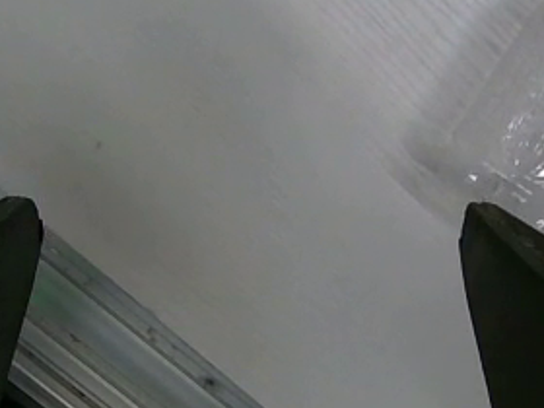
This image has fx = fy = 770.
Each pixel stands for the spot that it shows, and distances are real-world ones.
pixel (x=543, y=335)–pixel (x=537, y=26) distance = 0.279 meters
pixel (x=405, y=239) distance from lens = 0.376 meters
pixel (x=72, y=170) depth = 0.360 meters
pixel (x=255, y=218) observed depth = 0.370 meters
